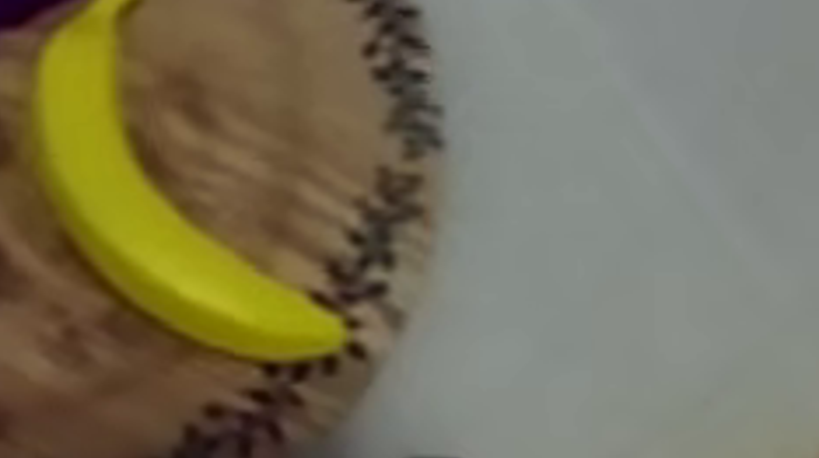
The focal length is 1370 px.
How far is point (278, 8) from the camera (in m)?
0.468
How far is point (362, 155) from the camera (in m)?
0.457
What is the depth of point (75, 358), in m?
0.418
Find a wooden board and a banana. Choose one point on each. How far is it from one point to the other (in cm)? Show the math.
Wooden board: pixel (22, 435), depth ≈ 40.2 cm
Banana: pixel (152, 253), depth ≈ 39.9 cm
Gap across the image ≈ 7.0 cm
Depth gap = 40.2 - 39.9 = 0.3 cm
Straight-line distance = √(gap across the image² + depth gap²) = √(7.0² + 0.3²) = 7.0 cm
